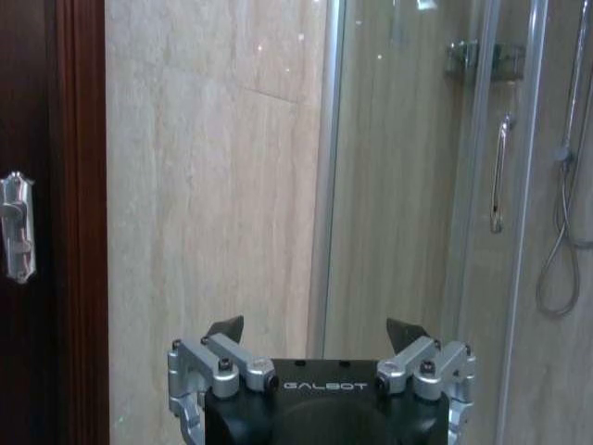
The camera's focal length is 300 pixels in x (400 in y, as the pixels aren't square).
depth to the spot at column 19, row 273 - 54 centimetres.
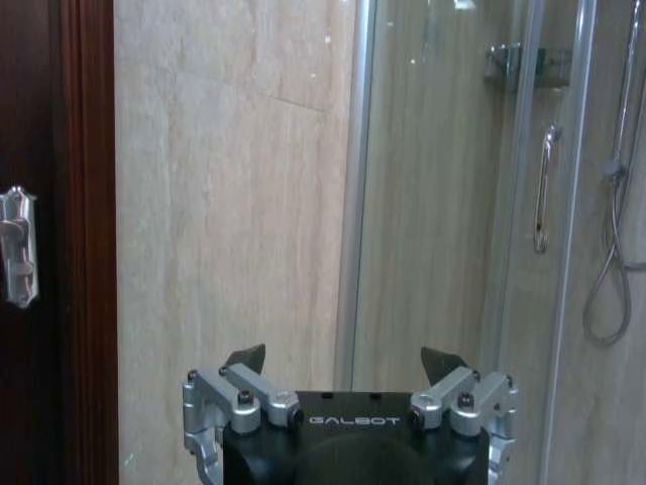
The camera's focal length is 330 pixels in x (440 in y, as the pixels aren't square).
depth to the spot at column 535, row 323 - 55 centimetres.
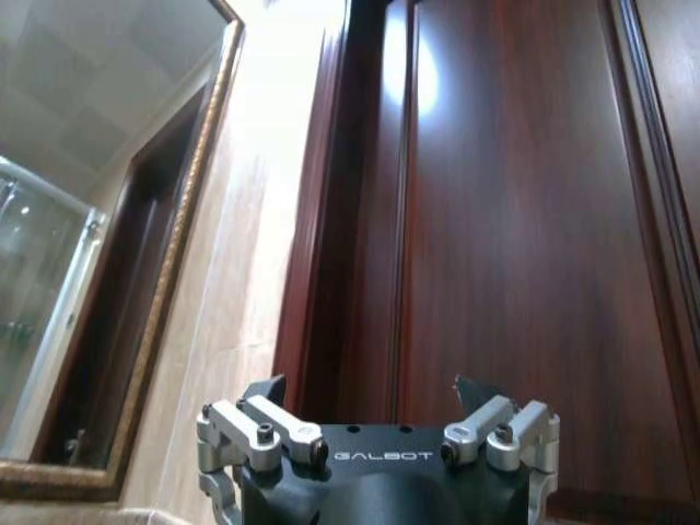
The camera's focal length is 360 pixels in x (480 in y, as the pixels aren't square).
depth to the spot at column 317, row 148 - 84 centimetres.
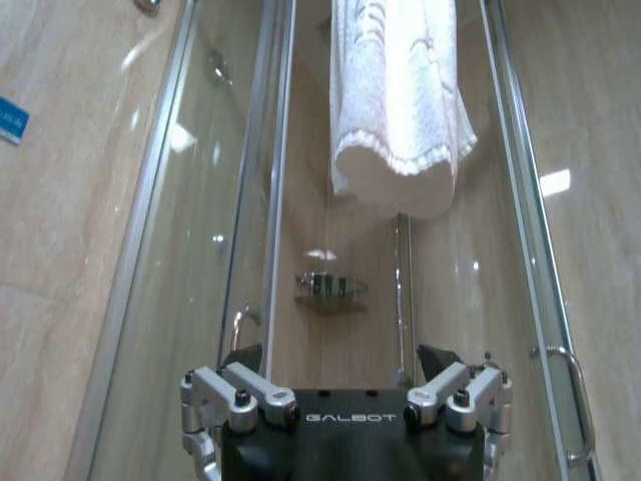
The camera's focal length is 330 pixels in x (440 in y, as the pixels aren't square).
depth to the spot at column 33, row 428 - 62 centimetres.
